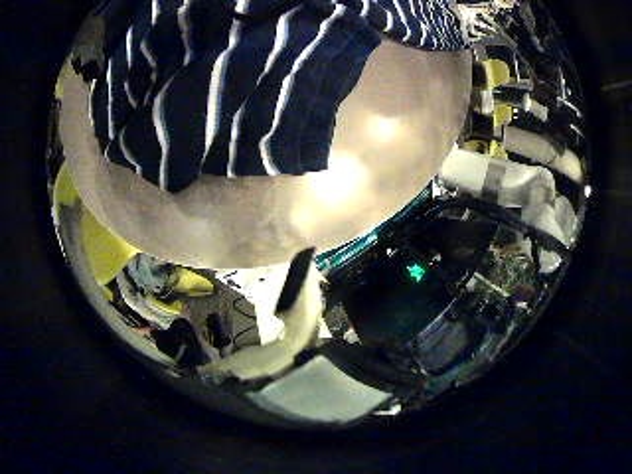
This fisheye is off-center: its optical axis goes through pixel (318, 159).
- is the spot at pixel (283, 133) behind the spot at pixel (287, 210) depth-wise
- No
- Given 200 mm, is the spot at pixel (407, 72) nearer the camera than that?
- Yes
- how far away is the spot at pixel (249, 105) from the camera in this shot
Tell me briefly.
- Looks like 84 mm.
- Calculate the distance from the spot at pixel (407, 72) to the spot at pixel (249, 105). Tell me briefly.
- That's roughly 157 mm.
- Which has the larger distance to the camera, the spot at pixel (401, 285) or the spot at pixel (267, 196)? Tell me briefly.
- The spot at pixel (401, 285) is farther.
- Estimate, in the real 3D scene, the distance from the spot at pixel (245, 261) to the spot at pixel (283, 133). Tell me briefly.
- About 121 mm.
